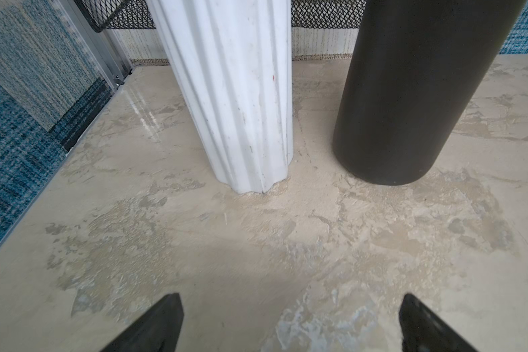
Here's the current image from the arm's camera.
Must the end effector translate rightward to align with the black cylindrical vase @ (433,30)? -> Yes
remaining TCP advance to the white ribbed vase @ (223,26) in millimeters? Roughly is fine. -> 69 millimetres
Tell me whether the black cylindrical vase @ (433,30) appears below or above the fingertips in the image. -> Above
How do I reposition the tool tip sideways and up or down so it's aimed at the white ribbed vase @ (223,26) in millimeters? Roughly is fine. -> 30 millimetres left and 100 millimetres up
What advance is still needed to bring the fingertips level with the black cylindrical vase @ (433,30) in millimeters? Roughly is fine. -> 83 millimetres
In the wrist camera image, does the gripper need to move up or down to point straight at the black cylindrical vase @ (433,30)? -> Up
